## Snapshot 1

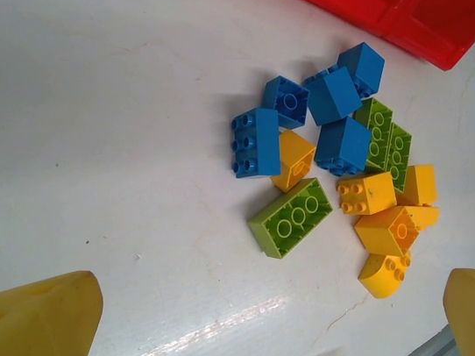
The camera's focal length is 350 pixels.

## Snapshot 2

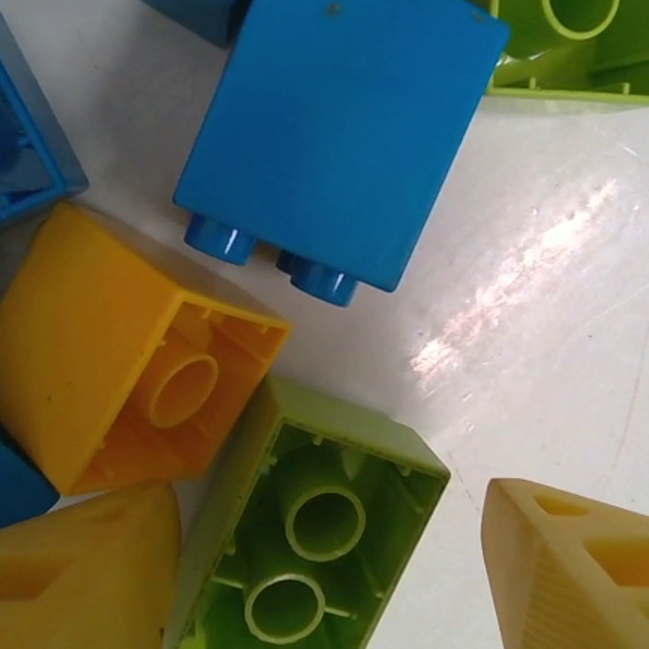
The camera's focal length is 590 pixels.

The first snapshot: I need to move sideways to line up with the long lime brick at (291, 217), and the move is 0.016 m to the right.
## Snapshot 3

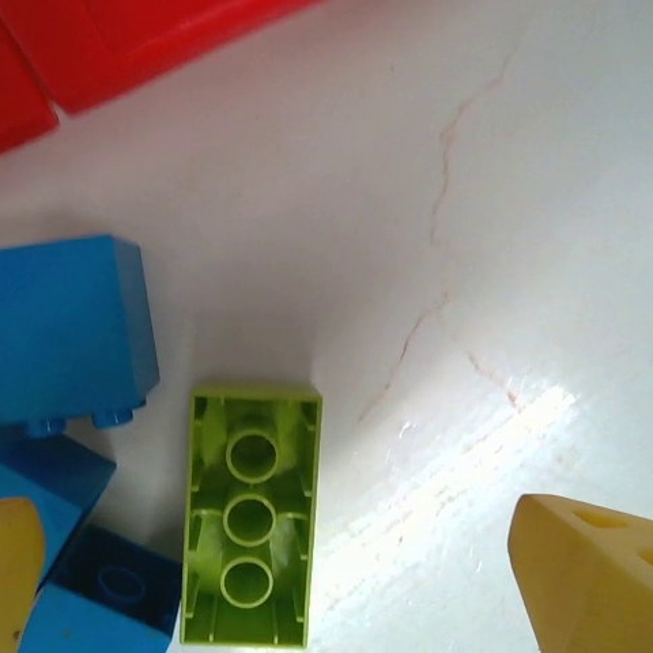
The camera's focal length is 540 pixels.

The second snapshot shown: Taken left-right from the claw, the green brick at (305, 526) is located 0.004 m to the left.
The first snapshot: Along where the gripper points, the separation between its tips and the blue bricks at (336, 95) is 0.214 m.
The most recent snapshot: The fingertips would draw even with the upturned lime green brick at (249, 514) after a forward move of 0.031 m.
